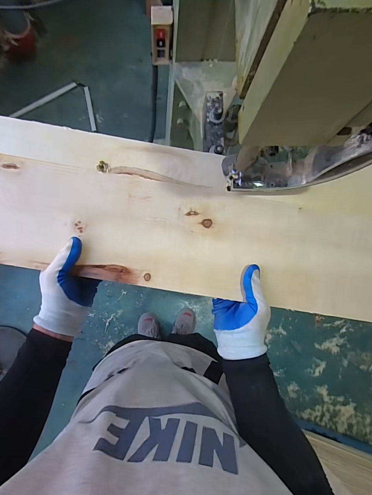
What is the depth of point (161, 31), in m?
0.645
